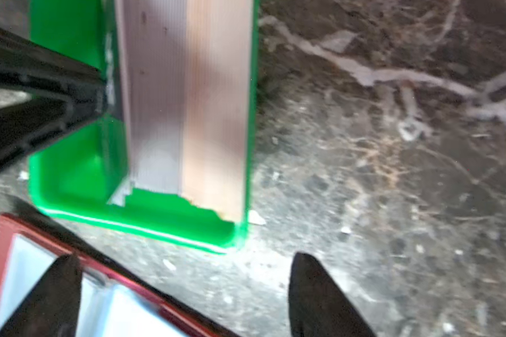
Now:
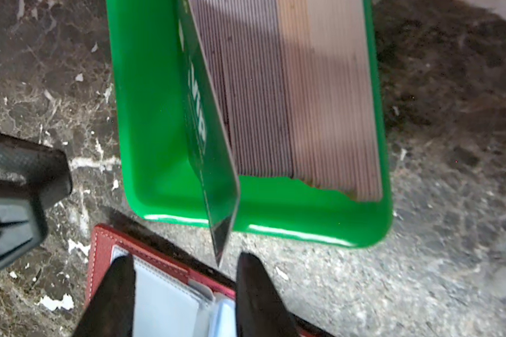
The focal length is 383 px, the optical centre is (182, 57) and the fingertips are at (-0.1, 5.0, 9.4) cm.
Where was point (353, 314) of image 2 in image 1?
[221, 299]
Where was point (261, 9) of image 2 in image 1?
[171, 53]
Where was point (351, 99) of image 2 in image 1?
[233, 140]
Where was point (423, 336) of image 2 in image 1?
[272, 316]
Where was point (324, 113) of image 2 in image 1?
[209, 147]
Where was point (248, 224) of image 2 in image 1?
[139, 227]
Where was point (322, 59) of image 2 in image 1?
[213, 104]
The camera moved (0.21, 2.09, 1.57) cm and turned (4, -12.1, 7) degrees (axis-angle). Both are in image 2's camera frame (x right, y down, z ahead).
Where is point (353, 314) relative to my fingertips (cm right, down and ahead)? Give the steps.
Same point in image 1: (221, 299)
Lens distortion: small, but non-square pixels can throw off triangulation
Depth ~ 15.0 cm
Right of the camera ~ 6.7 cm
Down from the camera ~ 9.4 cm
From the fingertips = (right, down, depth) - fingertips = (6.7, 9.4, 15.0) - (-0.1, 5.0, 9.4) = (6.8, 4.4, 5.6) cm
If I closed now, would that point be between the fingertips? no
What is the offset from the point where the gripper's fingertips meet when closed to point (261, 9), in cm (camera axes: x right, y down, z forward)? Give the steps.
Same point in image 1: (171, 53)
Lens distortion: small
Corrected for the turn = (171, 53) rotated by (-4, 12.1, -7) degrees = (254, 76)
Shift in y = 76 - 9 = 67 px
Pixels from centre = 76 - 57 = 19 px
Depth = (focal length * move down - pixels from centre * move ahead) / shift = (383 * 2.09 - 19 * 1.57) / 67 = (800.47 - 29.83) / 67 = 770.64 / 67 = 11.5 cm
Right of the camera = (x - centre x) * depth / focal length = (261 - 182) * 11.5 / 383 = 2.4 cm
Down from the camera = (y - centre y) * depth / focal length = (9 - 57) * 11.5 / 383 = -1.4 cm
From the fingertips = (right, down, depth) - fingertips = (2.4, -1.4, 11.5) - (-0.1, 5.0, 9.4) = (2.5, -6.4, 2.1) cm
If I closed now, would that point be between the fingertips? no
